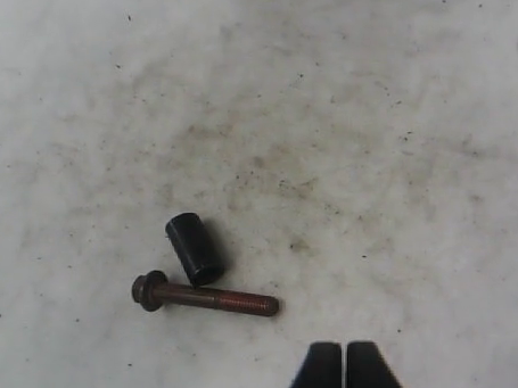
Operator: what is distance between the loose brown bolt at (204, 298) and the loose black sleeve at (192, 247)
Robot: About 2.6 cm apart.
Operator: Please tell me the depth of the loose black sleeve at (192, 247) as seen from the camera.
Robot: I'd say 27.1 cm.
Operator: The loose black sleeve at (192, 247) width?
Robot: I'd estimate 1.9 cm.
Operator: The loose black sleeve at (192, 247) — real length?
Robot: I'd put the loose black sleeve at (192, 247) at 3.8 cm.
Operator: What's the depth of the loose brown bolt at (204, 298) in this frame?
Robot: 26.6 cm.
